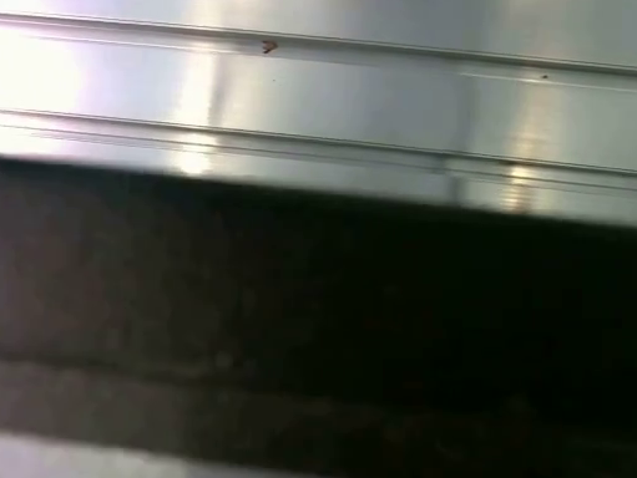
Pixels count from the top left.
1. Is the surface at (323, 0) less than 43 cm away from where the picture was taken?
yep
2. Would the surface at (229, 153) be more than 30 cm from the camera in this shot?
nope
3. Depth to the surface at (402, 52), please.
around 19.9 cm
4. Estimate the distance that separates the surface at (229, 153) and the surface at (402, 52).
around 8.1 cm
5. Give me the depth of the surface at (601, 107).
around 19.8 cm
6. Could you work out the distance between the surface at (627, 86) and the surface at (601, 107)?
around 1.2 cm
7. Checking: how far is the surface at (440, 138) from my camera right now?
around 20.1 cm
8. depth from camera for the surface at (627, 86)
around 19.6 cm
